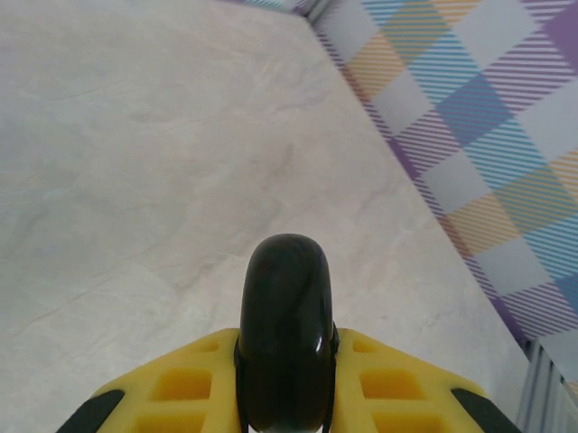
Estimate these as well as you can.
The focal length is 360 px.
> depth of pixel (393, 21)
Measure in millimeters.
about 625 mm
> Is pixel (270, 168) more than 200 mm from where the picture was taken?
yes
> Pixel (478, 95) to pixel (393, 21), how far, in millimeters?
about 199 mm
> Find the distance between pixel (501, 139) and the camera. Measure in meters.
about 0.572 m
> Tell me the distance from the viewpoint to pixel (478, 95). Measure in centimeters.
about 57.6 cm
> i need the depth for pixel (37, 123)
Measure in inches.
about 10.5 in
